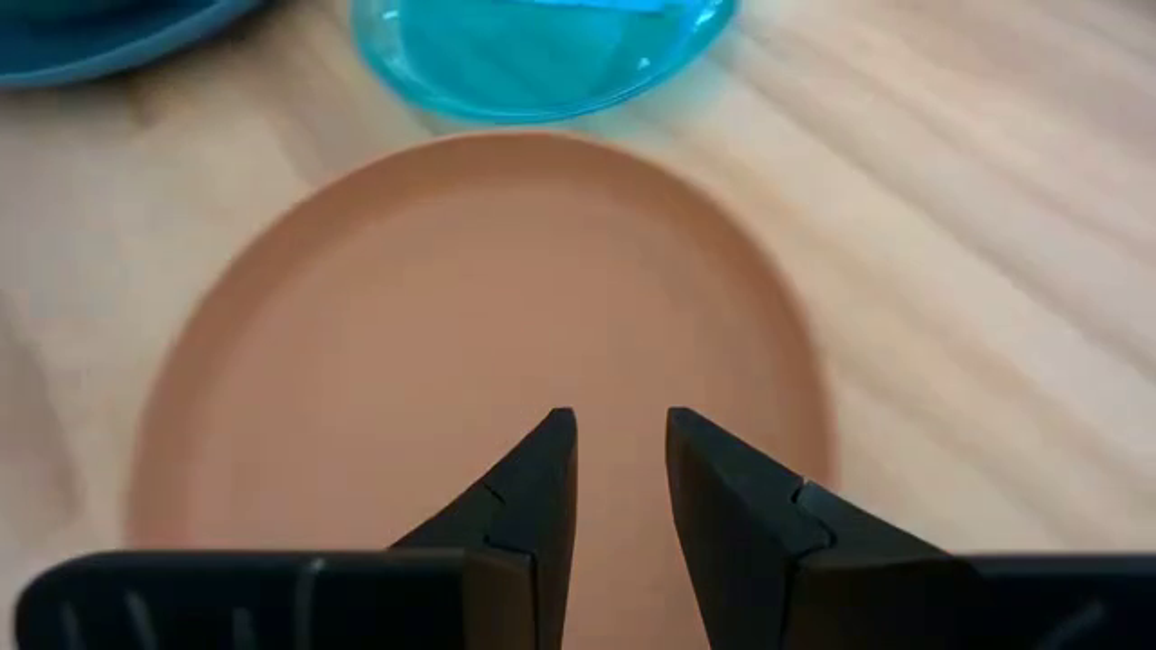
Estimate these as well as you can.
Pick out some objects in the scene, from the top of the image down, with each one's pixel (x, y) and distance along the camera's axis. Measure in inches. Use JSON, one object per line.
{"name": "dark blue plate", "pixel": [31, 55], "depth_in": 9.7}
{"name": "teal transparent dish", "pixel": [474, 60], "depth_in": 9.2}
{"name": "brown plate", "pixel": [409, 322], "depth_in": 7.4}

